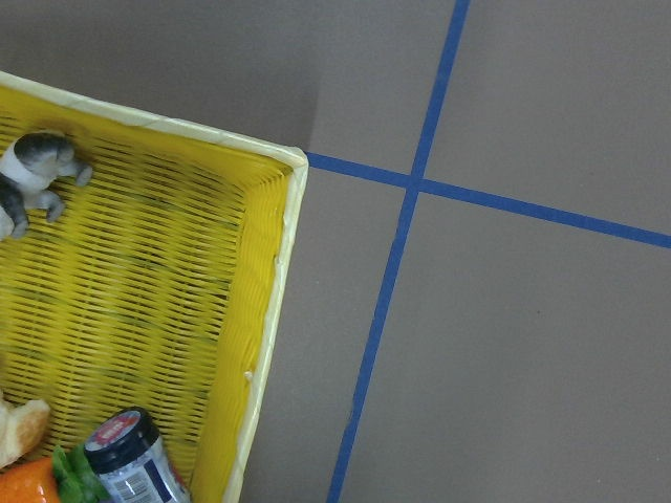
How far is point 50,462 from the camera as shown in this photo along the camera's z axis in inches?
13.52

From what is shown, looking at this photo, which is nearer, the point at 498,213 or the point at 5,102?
the point at 5,102

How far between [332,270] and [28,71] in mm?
256

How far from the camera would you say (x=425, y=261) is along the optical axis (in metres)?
0.378

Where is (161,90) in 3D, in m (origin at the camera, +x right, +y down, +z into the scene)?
(-0.123, -0.113, 0.343)

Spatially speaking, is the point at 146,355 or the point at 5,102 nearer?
the point at 5,102

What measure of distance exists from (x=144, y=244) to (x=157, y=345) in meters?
0.077

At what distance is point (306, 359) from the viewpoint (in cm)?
38.2

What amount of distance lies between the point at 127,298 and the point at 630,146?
0.403 m

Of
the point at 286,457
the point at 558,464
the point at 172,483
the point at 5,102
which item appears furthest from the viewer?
the point at 558,464

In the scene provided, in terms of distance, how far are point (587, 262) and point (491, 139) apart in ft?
0.421

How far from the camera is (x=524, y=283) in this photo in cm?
38.8

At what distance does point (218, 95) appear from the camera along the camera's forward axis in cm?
34.6

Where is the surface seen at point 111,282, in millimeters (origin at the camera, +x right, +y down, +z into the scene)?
(-165, 24, 356)

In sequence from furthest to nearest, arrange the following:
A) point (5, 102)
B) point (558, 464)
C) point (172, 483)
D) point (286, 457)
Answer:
point (558, 464), point (286, 457), point (172, 483), point (5, 102)

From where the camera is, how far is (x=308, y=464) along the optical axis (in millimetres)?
396

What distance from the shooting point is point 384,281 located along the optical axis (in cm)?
37.7

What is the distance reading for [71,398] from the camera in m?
0.368

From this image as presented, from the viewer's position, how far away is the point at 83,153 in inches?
13.29

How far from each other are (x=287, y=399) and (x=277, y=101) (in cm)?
23.0

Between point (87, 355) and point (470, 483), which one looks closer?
point (87, 355)

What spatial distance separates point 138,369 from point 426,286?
0.230 m

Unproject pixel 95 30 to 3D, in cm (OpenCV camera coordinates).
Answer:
(-16.6, -15.2, 33.4)
